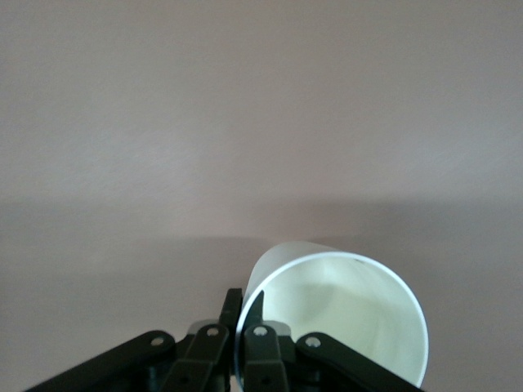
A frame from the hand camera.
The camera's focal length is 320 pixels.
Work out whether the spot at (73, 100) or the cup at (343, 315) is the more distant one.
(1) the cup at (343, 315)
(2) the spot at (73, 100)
2
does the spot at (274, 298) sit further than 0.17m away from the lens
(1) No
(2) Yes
2
